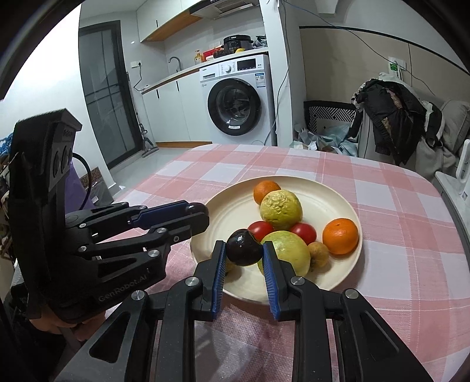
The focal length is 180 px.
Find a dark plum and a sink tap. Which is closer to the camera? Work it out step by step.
Dark plum: at (244, 247), depth ≈ 11.0 cm
Sink tap: at (179, 64), depth ≈ 196.9 cm
Depths: 11.0 < 196.9
Closer to the camera: dark plum
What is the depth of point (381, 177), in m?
0.276
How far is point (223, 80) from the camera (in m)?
1.201
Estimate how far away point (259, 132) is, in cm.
135.3
